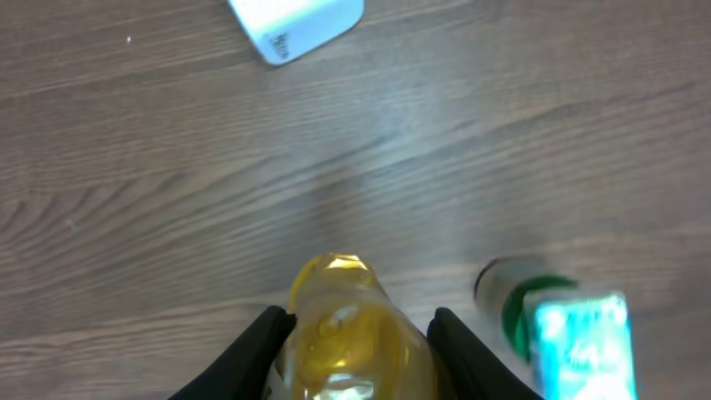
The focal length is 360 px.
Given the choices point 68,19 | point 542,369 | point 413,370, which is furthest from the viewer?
point 68,19

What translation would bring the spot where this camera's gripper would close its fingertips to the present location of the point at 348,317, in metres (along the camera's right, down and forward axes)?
(-0.001, -0.008, -0.014)

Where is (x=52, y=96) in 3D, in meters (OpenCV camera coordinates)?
(-0.264, -0.091, 0.310)

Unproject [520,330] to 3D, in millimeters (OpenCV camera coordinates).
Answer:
(108, 85, 236)

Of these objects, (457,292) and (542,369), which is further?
(457,292)

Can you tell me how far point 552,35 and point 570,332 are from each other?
24.2cm

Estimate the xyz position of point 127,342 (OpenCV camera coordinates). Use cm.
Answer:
(-20.8, 12.9, 32.4)

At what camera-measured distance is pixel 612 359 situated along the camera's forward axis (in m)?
0.21

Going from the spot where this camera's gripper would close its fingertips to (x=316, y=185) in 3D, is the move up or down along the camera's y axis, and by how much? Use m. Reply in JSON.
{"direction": "up", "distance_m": 0.048}

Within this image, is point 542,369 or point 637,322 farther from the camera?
point 637,322

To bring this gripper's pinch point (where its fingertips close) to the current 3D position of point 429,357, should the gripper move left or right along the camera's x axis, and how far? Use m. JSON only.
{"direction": "right", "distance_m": 0.017}

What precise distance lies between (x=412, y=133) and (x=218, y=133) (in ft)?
0.55

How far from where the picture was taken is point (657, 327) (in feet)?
1.06

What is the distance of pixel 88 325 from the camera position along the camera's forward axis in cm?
32.3

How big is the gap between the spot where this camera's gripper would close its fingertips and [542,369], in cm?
18.0

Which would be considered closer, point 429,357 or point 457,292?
point 429,357

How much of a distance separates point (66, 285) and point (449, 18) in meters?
0.41

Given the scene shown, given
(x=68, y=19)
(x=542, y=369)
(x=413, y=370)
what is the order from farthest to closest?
(x=68, y=19), (x=542, y=369), (x=413, y=370)

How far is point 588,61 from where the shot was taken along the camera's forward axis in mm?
306

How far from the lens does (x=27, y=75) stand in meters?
0.31

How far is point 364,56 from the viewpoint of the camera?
307 mm

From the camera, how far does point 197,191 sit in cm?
31.5

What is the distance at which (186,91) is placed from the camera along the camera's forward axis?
30.9 centimetres

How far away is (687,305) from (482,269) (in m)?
0.19

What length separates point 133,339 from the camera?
0.32m

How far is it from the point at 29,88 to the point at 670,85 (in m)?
0.55

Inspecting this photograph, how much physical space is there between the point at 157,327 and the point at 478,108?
1.130 feet
